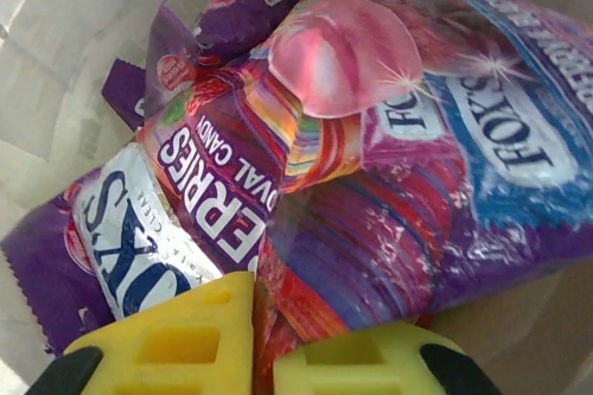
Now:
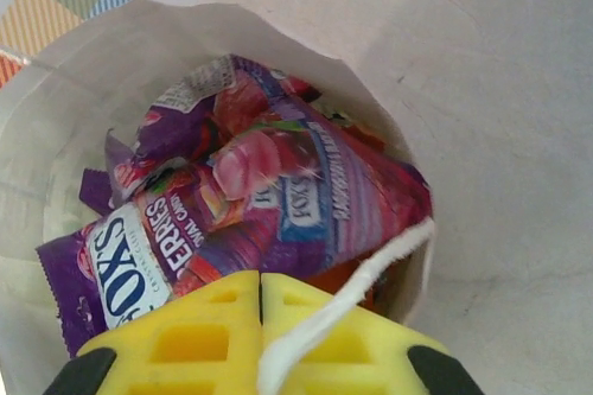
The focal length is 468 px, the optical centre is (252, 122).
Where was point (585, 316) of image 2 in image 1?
out of view
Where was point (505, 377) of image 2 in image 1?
out of view
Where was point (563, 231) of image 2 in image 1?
out of view
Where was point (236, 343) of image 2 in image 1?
on the gripper
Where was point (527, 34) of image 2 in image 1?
out of view
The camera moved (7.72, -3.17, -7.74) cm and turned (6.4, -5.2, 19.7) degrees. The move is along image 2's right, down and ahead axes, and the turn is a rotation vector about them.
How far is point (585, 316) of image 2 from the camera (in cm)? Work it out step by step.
In image 1: out of view, so can't triangulate
Depth by eye ≈ 31.7 cm
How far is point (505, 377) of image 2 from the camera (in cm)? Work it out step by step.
In image 1: out of view, so can't triangulate
Depth by eye ≈ 32.4 cm
